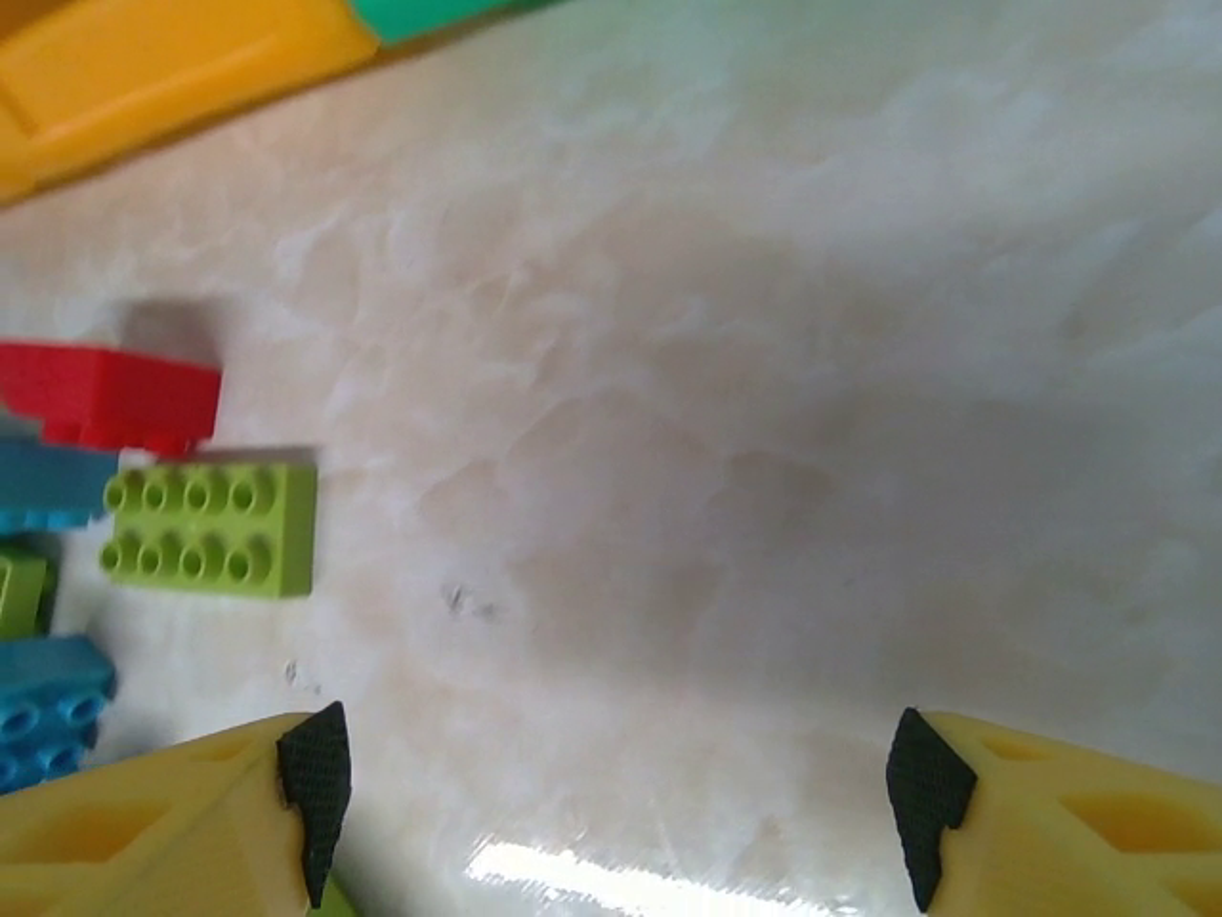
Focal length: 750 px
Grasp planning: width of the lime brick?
3.1cm
